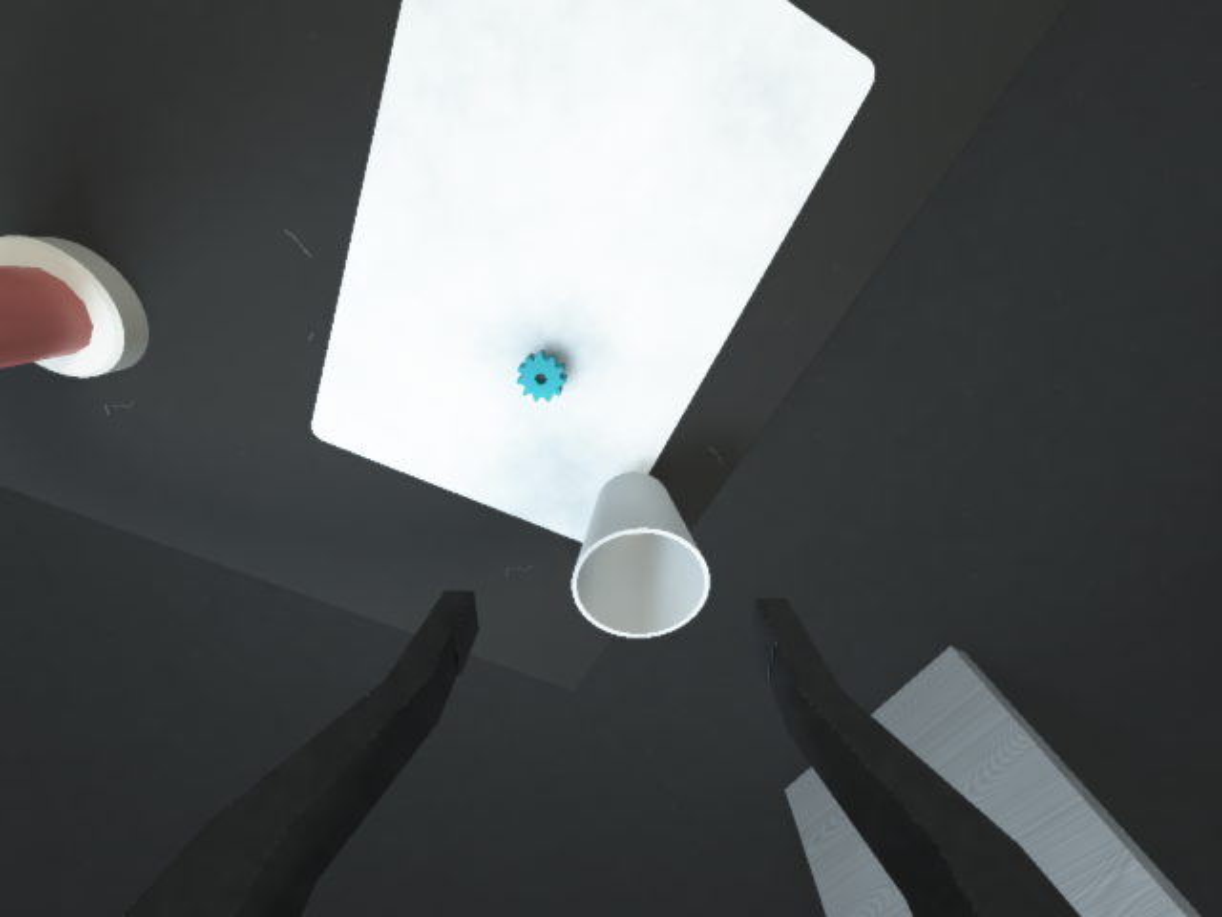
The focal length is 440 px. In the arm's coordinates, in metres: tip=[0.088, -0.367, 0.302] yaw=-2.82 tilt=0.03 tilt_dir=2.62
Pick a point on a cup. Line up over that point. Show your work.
Cup: pixel (638, 566)
Spot straight below the gripper: (611, 373)
Gap right in the picture ≈ 0.023 m
Gap up in the picture ≈ -0.146 m
Picture right, in the arm's axes = (cos(yaw), sin(yaw)) = (cos(-2.82), sin(-2.82)) = (-0.949, -0.316)
Picture up, in the arm's axes = (-sin(yaw), cos(yaw)) = (0.316, -0.949)
Move = gap right · picture right + gap up · picture up = 0.023 · (-0.949, -0.316) + (-0.146) · (0.316, -0.949) = (-0.068, 0.131) m
Goal = tip + move = (0.088, -0.367) + (-0.068, 0.131) = (0.020, -0.236) m
Distance to move = √((-0.068)² + 0.131²) = 0.148 m
Already lined up (within 0.02 m)? 0.148 ≥ 0.02, so no
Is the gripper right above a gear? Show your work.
Gear: pixel (539, 383)
Spot straight below the gripper: (611, 373)
Gap right in the picture ≈ -0.052 m
Gap up in the picture ≈ -0.004 m
Picture right, in the arm's axes = (cos(yaw), sin(yaw)) = (cos(-2.82), sin(-2.82)) = (-0.949, -0.316)
Picture up, in the arm's axes = (-sin(yaw), cos(yaw)) = (0.316, -0.949)
Move = gap right · picture right + gap up · picture up = -0.052 · (-0.949, -0.316) + (-0.004) · (0.316, -0.949) = (0.048, 0.020) m
Goal = tip + move = (0.088, -0.367) + (0.048, 0.020) = (0.136, -0.347) m
Distance to move = √(0.048² + 0.020²) = 0.052 m
Lined up (within 0.02 m)? 0.052 ≥ 0.02, so no
